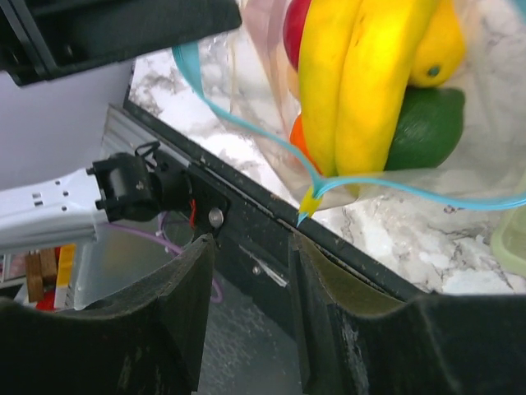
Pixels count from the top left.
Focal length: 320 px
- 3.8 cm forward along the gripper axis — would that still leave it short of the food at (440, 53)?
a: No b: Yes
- b
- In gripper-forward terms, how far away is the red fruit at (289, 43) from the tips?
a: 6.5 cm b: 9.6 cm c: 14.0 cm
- c
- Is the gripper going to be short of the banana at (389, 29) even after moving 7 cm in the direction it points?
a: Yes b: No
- a
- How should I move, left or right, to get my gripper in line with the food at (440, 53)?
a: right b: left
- a
